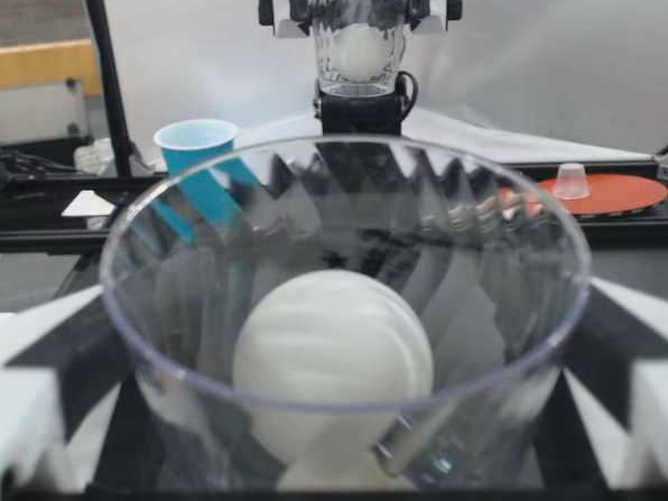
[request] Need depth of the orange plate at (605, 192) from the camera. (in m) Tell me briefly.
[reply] The orange plate at (605, 192) sits 0.887 metres from the camera.
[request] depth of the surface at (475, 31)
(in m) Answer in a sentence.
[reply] Judging by eye, the surface at (475, 31) is 1.083 metres from the camera.
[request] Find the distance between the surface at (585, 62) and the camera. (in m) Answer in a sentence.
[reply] The z-distance from the camera to the surface at (585, 62) is 1.011 metres.
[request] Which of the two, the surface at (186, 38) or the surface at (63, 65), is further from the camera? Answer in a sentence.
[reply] Of the two, the surface at (186, 38) and the surface at (63, 65), the farther is the surface at (63, 65).
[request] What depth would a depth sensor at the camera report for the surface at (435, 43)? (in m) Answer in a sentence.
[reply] Seen from the camera, the surface at (435, 43) lies at a depth of 1.136 metres.
